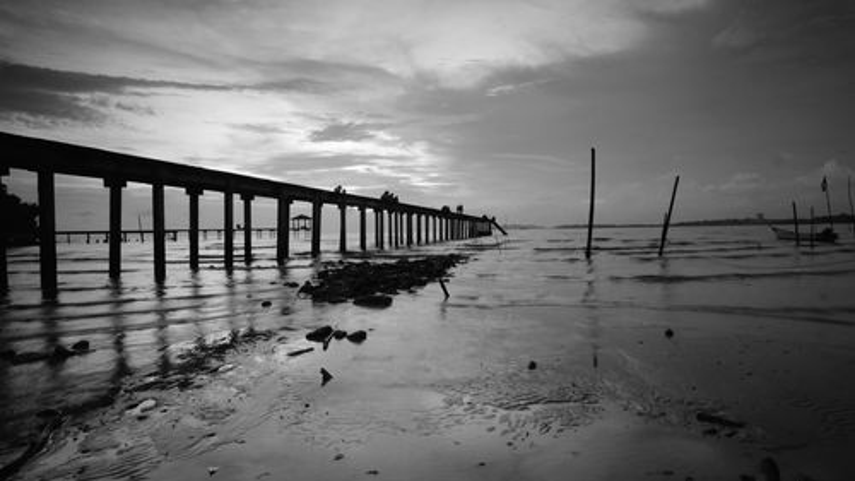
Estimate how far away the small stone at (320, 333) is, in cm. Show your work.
Edges: (307, 340), (333, 328)
Actual size ≈ 38.9 cm
Size in the image = √((333 − 307)² + (340 − 328)²) = 29 px
Focal length ≈ 460 px
Distance from the camera = focal length × actual size ÷ size in the image = 460 × 38.9 ÷ 29 = 617.0 cm
